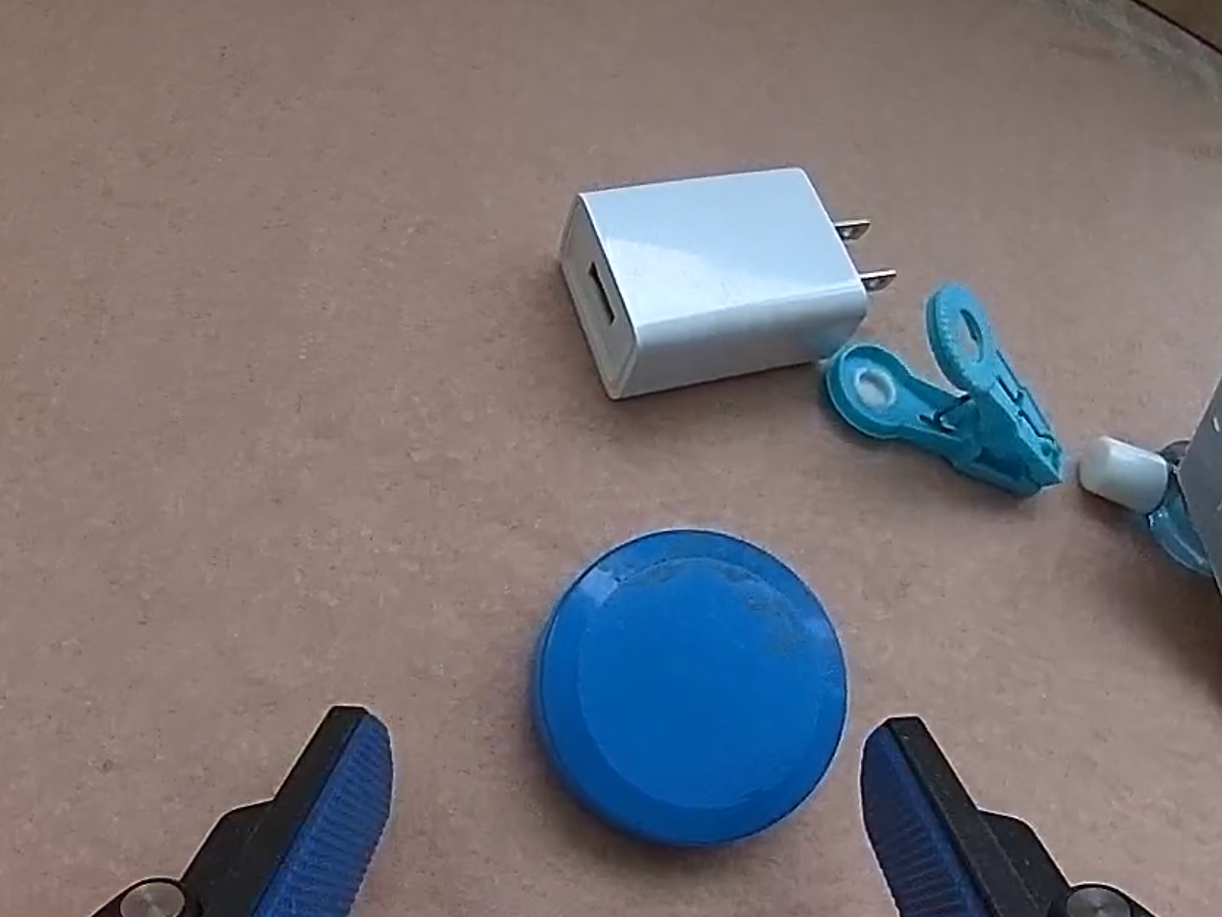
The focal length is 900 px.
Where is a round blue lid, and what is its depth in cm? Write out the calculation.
Position in the image: (690, 685)
Edges: (576, 578), (801, 803)
Apparent span = sqrt((801 - 576)^2 + (803 - 578)^2) = 318 px
Real span: about 4.9 cm
Depth = focal length * real span / apparent span = 900 * 4.9 / 318 = 13.9 cm
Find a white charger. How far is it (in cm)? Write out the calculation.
Position in the image: (709, 276)
Edges: (700, 178), (739, 375)
Apparent span = sqrt((739 - 700)^2 + (375 - 178)^2) = 201 px
Real span: about 3.7 cm
Depth = focal length * real span / apparent span = 900 * 3.7 / 201 = 16.6 cm
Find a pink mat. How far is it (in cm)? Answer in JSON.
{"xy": [109, 363], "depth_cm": 14.3}
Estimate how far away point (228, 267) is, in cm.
15.5
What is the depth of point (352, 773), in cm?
10.8
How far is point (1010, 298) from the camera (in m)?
0.20
